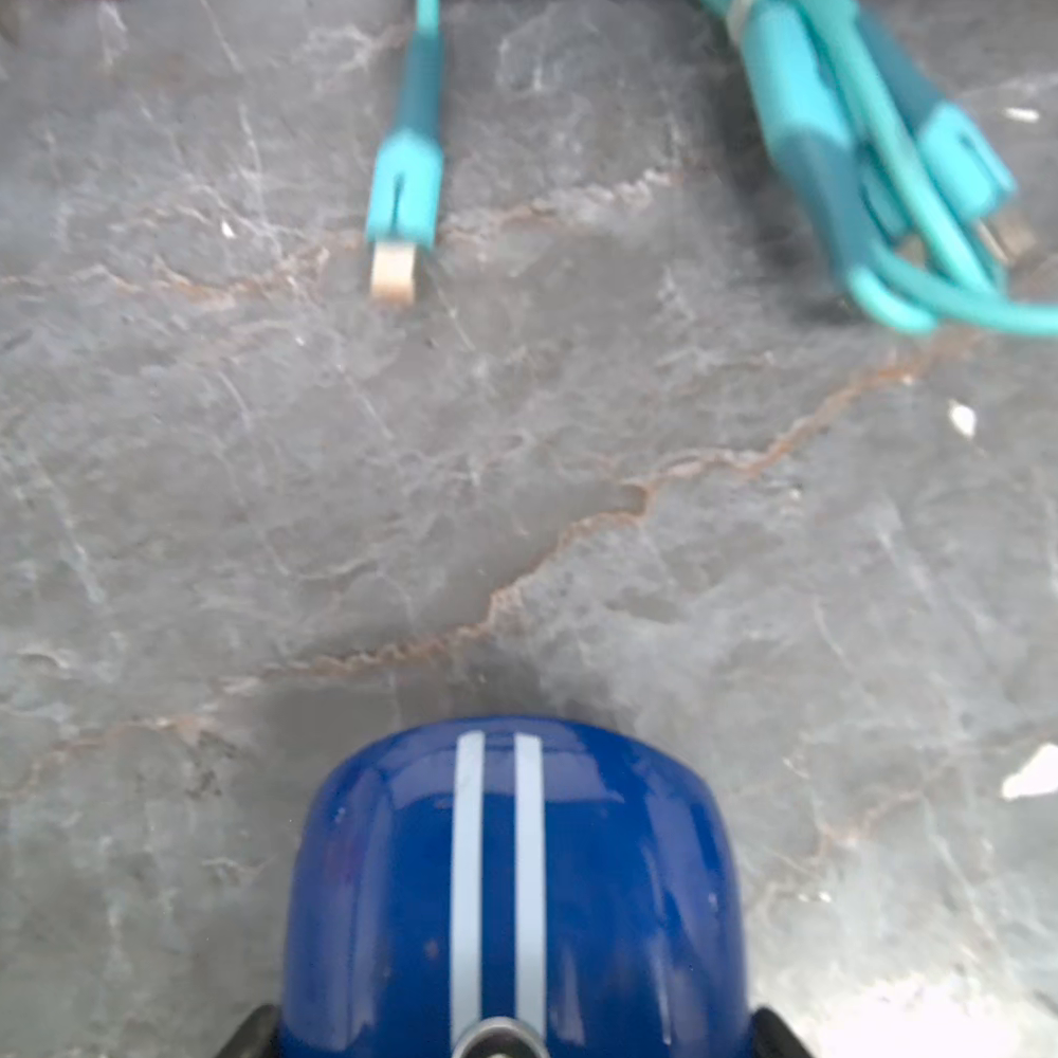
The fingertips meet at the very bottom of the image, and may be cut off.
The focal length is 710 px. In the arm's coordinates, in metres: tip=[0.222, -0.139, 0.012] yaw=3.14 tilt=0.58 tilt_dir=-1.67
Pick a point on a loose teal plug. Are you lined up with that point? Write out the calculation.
Loose teal plug: at (402, 198)
Going straight down, the gripper lands at: (515, 1033)
Gap right in the picture ~ -0.017 m
Gap up in the picture ~ 0.118 m
Picture right, in the arm's axes = (cos(yaw), sin(yaw)) = (cos(3.14), sin(3.14)) = (-1.000, 0.002)
Picture up, in the arm's axes = (-sin(yaw), cos(yaw)) = (-0.002, -1.000)
Move = gap right * picture right + gap up * picture up = -0.017 * (-1.000, 0.002) + 0.118 * (-0.002, -1.000) = (0.017, -0.118) m
New position = tip + move = (0.222, -0.139) + (0.017, -0.118) = (0.239, -0.257) m
Distance to move = sqrt(0.017**2 + (-0.118)**2) = 0.119 m
Lined up (within 0.02 m)? 0.119 >= 0.02, so no
